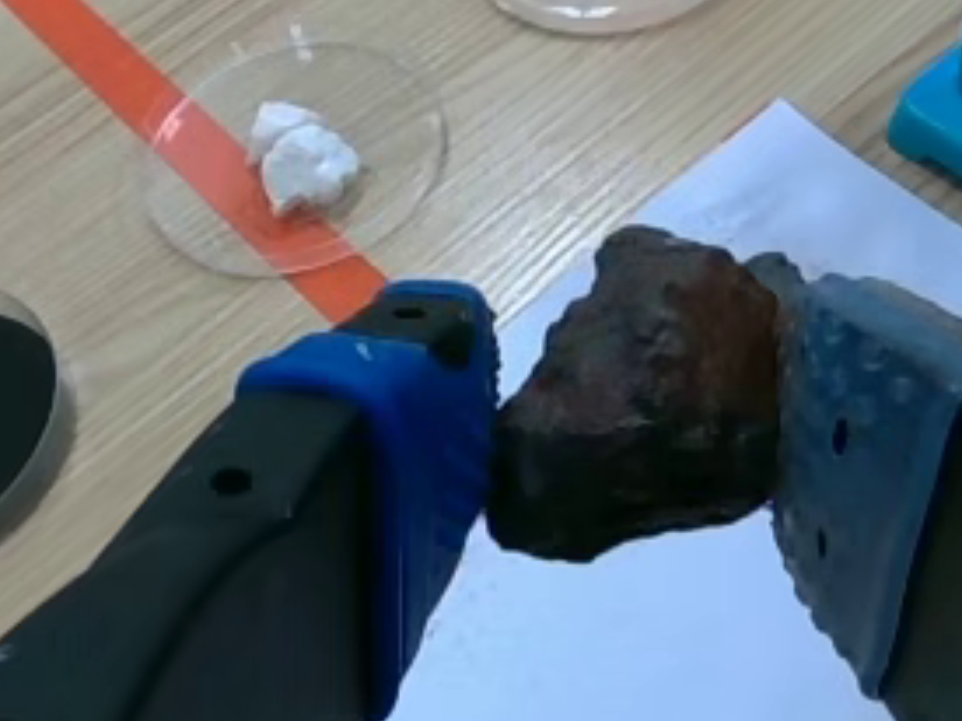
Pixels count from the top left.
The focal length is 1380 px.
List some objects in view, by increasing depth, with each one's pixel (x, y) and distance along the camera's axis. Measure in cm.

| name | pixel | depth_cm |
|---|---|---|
| white chunk | [309, 166] | 38.7 |
| clear petri dish | [197, 183] | 40.8 |

